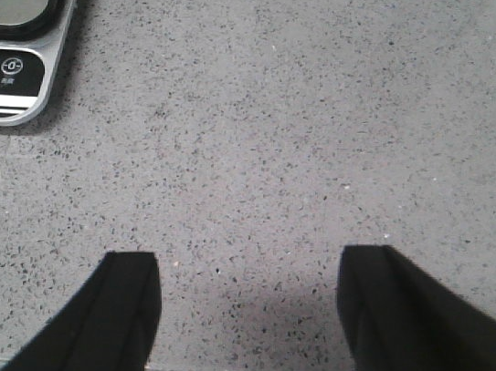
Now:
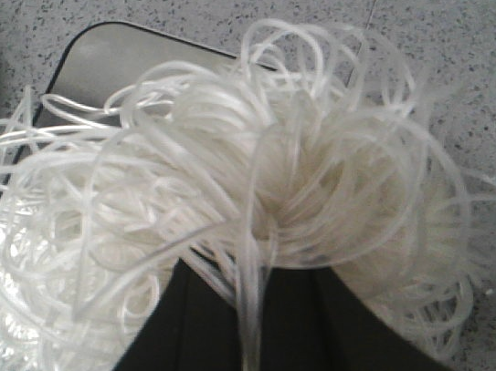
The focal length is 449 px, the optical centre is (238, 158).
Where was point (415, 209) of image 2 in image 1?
out of view
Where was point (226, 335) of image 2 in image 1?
on the gripper
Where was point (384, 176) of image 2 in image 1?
out of view
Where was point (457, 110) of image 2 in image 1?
out of view
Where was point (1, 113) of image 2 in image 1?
out of view
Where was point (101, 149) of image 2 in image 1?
out of view
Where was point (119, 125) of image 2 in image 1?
out of view
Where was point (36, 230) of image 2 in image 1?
out of view
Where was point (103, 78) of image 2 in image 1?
out of view
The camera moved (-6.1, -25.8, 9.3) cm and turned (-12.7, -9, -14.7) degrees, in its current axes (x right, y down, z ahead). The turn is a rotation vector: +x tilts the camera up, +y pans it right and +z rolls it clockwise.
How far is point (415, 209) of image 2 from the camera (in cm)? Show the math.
In image 1: out of view, so can't triangulate
Depth by eye ≈ 11.7 cm
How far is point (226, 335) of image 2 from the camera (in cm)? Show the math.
In image 1: it moves with the camera, so can't triangulate
Depth by eye ≈ 8.1 cm
